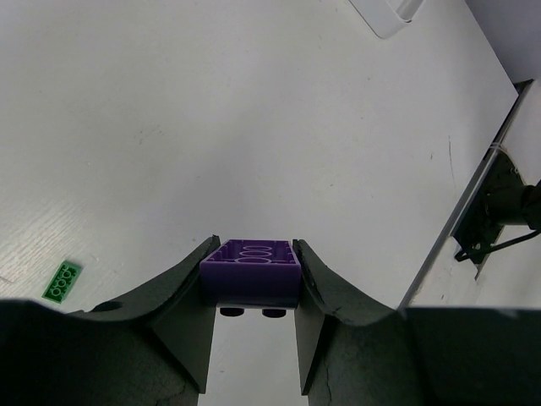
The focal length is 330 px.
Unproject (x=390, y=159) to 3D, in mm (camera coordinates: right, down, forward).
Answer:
(170, -64, 463)

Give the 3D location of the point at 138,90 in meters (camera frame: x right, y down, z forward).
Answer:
(-0.128, -0.112, 0.321)

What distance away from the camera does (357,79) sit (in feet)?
1.455

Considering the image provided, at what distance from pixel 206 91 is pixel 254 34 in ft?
0.313

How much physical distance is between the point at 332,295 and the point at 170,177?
0.907 ft

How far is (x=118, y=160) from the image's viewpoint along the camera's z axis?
31.0cm

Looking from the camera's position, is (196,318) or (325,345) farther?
(196,318)

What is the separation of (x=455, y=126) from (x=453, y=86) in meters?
0.065

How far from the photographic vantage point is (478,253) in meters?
0.522

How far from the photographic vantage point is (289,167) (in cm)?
39.1

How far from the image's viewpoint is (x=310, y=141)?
0.406m

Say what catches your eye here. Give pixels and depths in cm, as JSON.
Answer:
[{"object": "white tabletop", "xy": [254, 102], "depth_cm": 37.5}]

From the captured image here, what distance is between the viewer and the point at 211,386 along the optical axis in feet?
1.116

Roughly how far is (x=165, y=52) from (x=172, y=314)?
327 millimetres

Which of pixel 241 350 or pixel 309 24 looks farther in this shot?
pixel 309 24

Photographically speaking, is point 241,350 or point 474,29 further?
point 474,29

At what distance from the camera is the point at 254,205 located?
370 millimetres

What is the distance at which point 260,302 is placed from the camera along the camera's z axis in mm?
104
